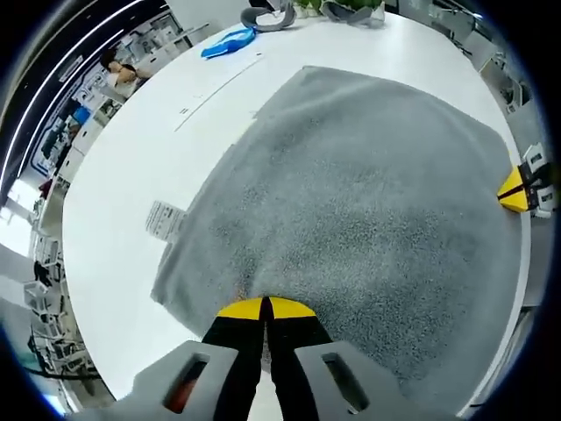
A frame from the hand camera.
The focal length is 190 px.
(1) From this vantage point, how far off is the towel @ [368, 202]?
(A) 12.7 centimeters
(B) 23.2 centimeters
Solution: A
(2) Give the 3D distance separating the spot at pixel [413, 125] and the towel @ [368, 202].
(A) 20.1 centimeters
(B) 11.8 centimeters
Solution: B
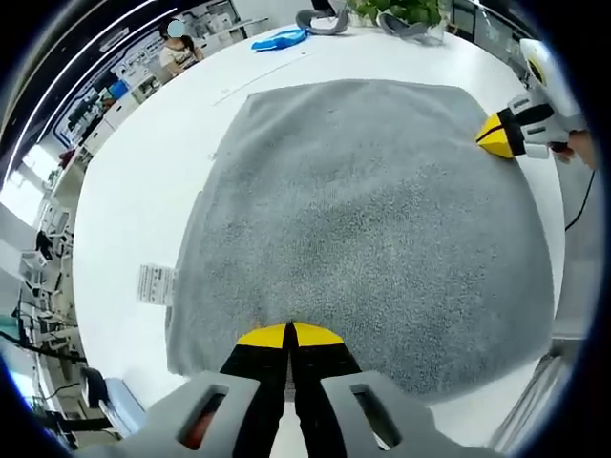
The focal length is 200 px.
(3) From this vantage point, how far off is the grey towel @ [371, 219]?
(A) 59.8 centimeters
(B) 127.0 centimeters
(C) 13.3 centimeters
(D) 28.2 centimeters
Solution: C
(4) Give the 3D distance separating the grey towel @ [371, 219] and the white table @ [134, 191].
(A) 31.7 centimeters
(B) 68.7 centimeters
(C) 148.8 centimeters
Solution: A
